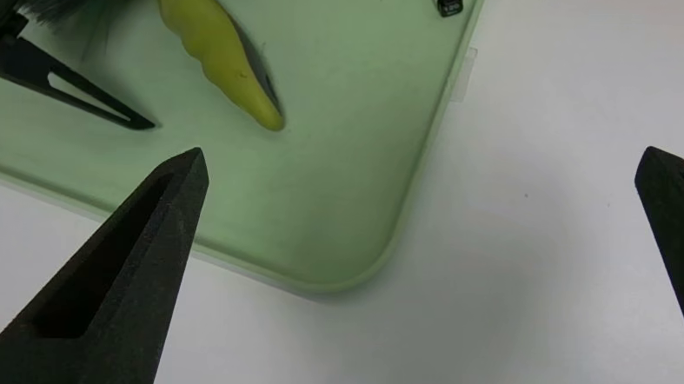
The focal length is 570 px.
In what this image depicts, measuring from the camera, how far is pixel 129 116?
0.292 m

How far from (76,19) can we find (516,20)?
25.8 cm

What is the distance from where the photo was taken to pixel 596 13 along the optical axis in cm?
26.8

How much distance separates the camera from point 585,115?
9.94 inches

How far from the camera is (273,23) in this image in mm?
310

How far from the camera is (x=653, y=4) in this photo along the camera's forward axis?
0.859 feet

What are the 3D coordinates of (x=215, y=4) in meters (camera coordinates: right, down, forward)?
(-0.064, -0.096, 0.292)

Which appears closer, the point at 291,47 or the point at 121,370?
the point at 121,370

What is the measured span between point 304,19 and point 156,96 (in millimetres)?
91

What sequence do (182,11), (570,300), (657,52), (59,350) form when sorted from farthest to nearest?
(182,11)
(657,52)
(570,300)
(59,350)

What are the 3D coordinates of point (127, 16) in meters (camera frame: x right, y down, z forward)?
(-0.126, -0.104, 0.339)

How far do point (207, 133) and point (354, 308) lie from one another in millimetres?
121

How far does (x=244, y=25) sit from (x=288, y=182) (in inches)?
3.88

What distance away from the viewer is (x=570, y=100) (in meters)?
0.257

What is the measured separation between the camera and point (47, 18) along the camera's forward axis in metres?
0.347

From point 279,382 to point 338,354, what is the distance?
0.095 ft

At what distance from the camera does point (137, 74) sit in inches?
12.68

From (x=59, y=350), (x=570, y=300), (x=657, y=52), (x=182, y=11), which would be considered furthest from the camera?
(x=182, y=11)

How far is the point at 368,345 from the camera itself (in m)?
0.244

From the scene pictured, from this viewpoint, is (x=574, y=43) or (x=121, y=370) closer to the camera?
(x=121, y=370)

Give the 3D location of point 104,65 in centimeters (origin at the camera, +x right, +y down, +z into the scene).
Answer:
(-13.6, -7.3, 33.0)

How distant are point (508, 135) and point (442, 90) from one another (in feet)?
0.128
